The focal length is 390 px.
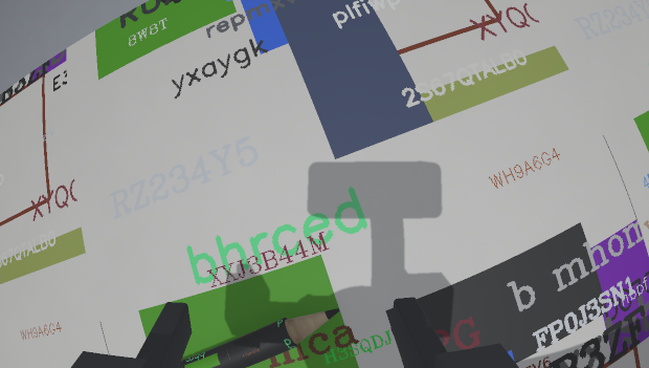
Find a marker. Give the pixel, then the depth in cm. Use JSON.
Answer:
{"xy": [248, 349], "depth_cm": 17.2}

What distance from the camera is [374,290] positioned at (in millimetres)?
187

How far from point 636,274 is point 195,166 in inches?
10.56

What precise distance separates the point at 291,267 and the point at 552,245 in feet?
0.459

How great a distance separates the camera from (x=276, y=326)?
6.90 inches

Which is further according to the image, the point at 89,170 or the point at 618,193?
the point at 89,170

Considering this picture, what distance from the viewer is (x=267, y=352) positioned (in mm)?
172

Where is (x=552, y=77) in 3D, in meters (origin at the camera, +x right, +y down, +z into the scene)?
(0.139, -0.062, 0.199)

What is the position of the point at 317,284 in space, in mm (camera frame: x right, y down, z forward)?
(-3, 51, 191)

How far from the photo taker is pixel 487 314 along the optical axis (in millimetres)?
178

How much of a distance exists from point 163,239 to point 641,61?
332mm

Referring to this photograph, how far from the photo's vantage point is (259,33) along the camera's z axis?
0.227 metres

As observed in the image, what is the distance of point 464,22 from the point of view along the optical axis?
0.213 metres

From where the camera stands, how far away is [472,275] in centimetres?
18.3

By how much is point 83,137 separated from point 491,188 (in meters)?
0.258

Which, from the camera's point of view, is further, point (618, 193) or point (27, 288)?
point (27, 288)

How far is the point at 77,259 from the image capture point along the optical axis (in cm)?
20.8
